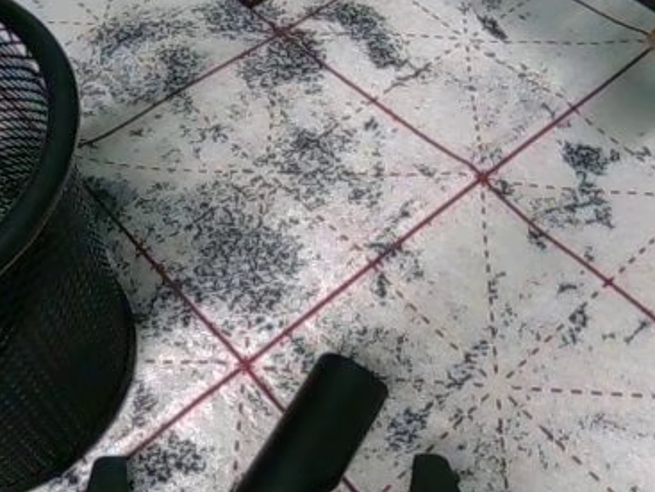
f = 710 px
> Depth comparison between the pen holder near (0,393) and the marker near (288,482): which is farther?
The marker.
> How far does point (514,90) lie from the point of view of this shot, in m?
0.262 metres.
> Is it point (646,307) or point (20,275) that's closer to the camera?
Point (20,275).
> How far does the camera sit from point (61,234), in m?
0.125 metres.
